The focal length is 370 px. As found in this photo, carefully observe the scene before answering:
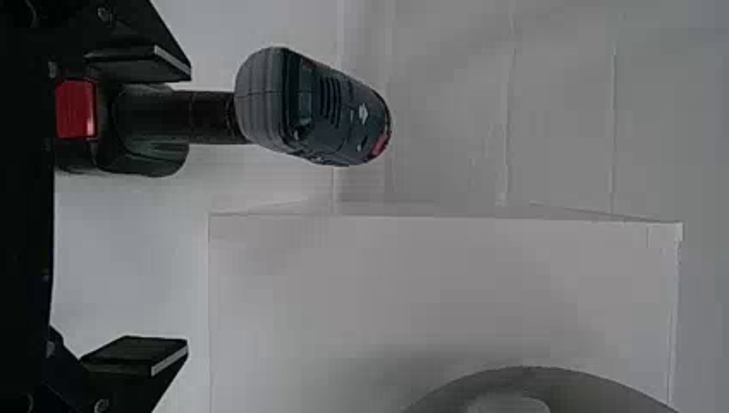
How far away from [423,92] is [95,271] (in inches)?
30.92

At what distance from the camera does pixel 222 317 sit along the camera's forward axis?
352mm

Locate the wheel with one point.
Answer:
(594, 389)

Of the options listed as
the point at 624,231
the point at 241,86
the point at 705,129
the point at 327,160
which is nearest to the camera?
the point at 241,86

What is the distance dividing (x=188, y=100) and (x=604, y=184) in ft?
2.968

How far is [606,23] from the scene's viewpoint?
32.39 inches

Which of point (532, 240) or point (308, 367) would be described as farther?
point (308, 367)

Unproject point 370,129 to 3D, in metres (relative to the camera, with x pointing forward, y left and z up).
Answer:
(0.201, -0.004, 0.043)

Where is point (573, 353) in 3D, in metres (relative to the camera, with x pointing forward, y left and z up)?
(0.307, -0.175, -0.120)

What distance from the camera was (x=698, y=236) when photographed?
81.0cm

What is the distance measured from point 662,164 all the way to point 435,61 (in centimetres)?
55.7

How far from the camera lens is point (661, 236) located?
29.3 centimetres

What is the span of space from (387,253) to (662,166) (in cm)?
82.1

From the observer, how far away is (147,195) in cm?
27.5

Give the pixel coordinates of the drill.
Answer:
(332, 110)

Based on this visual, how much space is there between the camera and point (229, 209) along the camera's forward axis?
39.0 centimetres

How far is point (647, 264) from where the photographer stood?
0.295 m

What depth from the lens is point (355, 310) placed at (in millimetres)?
333

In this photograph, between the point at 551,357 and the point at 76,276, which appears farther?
the point at 551,357
